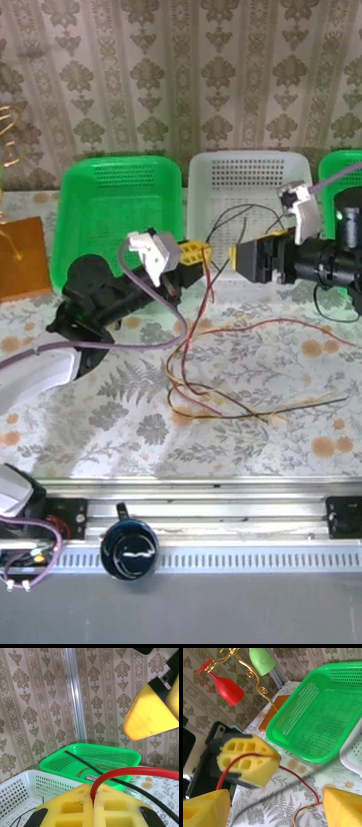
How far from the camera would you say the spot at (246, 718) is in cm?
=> 84.4
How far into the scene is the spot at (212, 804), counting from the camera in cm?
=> 7.2
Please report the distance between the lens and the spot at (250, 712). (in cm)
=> 84.4
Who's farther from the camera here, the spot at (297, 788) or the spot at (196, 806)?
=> spot at (297, 788)
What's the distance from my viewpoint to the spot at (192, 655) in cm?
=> 60.1
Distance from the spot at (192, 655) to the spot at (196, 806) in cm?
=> 70.2
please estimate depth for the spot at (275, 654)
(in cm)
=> 74.4
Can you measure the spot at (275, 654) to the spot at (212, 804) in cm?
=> 80.8
